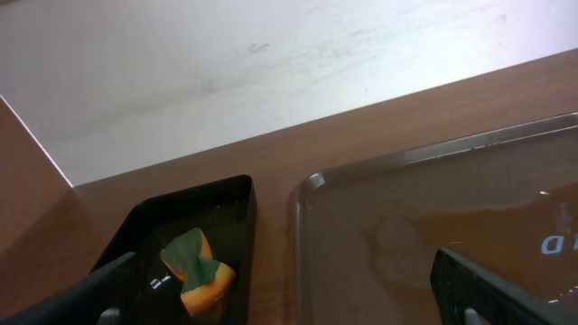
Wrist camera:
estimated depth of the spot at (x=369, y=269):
11 inches
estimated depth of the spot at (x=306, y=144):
21 inches
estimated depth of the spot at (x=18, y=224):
22 inches
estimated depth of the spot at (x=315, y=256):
12 inches
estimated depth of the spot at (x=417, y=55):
22 inches
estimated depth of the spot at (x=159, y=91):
23 inches
